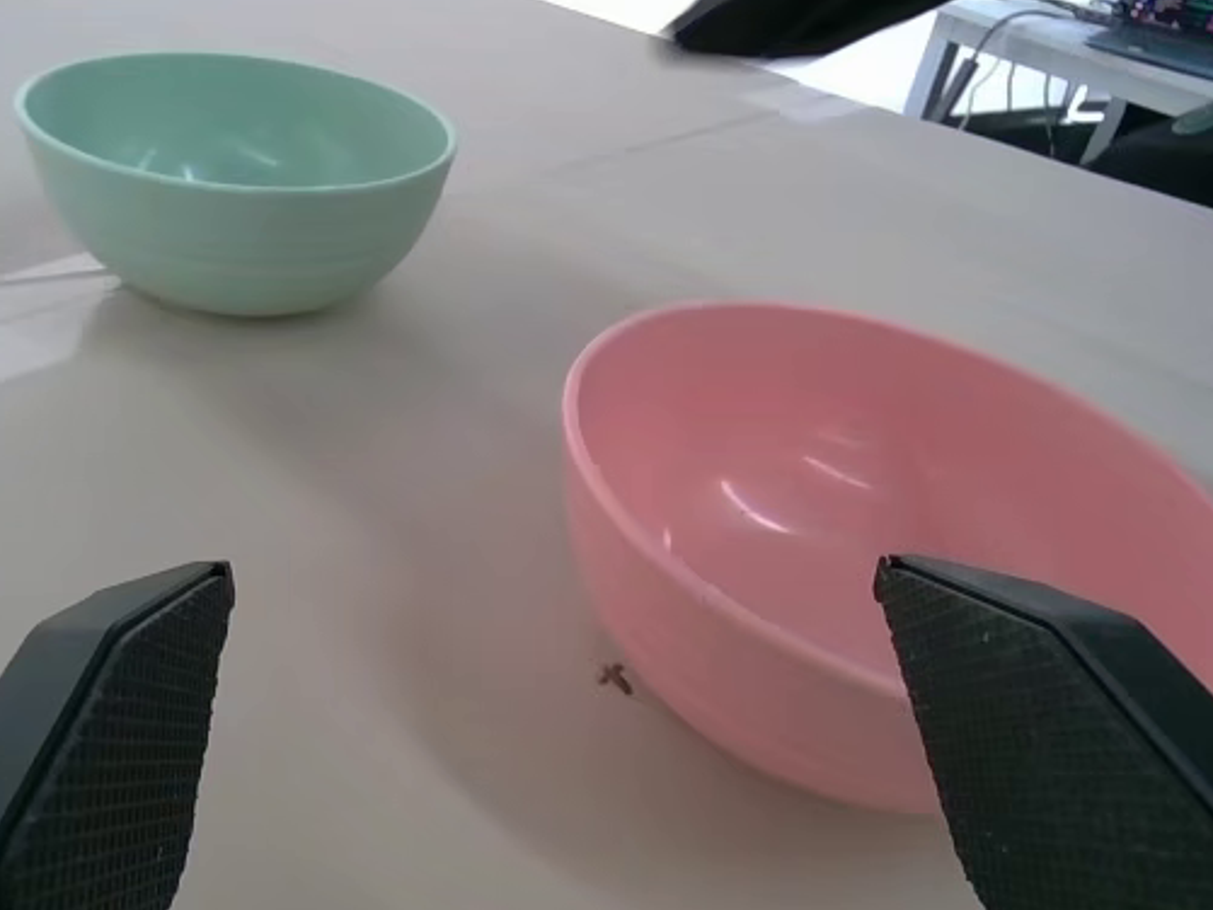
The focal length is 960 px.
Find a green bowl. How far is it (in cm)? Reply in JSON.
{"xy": [231, 151], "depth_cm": 36.1}
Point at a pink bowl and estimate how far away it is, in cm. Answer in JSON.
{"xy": [756, 448], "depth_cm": 26.5}
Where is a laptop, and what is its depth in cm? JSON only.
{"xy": [1182, 20], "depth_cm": 124.7}
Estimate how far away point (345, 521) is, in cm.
23.9
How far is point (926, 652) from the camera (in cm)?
9.4
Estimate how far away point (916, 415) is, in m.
0.245
